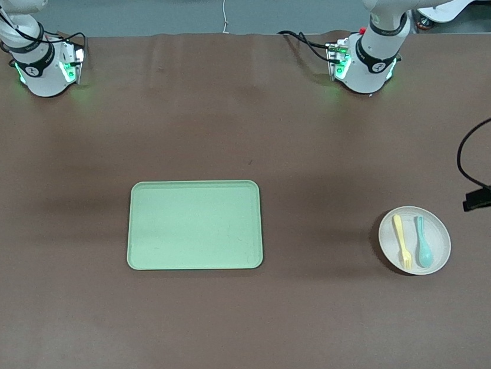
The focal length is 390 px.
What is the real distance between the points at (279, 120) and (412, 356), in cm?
77.6
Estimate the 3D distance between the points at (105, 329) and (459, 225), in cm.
104.1
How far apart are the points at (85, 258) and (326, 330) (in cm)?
69.3
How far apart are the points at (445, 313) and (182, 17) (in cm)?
226.8
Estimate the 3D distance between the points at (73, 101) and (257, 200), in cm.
69.7
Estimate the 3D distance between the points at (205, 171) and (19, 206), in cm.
57.1
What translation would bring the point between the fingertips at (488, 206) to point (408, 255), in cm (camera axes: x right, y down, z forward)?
0.4, 13.0, 30.7
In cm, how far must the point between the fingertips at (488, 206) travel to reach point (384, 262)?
35.4
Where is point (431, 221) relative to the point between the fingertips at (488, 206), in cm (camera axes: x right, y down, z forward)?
8.9, 3.8, 34.2
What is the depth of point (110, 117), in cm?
127.7
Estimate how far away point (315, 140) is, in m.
1.23
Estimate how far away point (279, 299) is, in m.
1.06
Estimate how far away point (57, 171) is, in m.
1.21
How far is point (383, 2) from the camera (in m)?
0.95
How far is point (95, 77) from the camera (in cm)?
133.6
